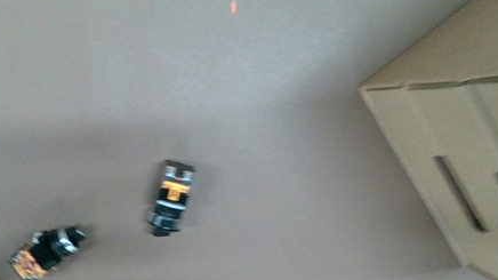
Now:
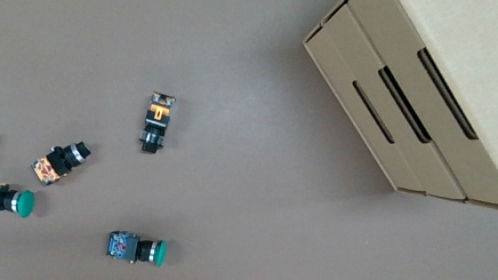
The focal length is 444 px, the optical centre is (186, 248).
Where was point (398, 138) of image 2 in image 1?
[496, 233]
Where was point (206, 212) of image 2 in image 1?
out of view
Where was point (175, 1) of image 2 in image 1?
[190, 37]
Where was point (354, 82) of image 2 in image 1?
[439, 157]
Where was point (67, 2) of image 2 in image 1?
[42, 41]
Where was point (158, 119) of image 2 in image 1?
[173, 200]
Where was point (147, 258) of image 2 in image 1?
out of view
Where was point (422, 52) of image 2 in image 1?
out of view
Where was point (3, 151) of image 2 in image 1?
out of view
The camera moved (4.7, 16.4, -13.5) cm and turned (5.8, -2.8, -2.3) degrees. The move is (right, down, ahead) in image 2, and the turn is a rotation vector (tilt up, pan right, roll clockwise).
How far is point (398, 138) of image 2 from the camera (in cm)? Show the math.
In image 1: (496, 233)
Lens distortion: small
With the camera's turn undone = (496, 233) rotated by (-5.8, 2.8, 2.3) degrees = (530, 292)
Shift in y = 292 - 138 = 154 px
Pixels from centre = 292 - 248 = 44 px
Depth = (focal length * move down - pixels from centre * move ahead) / shift = (444 * 16.4 - 44 * (-13.5)) / 154 = (7281.6 - (-594)) / 154 = 7875.6 / 154 = 51.1 cm
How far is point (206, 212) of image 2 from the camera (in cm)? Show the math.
In image 1: out of view, so can't triangulate
Depth ~ 63.0 cm
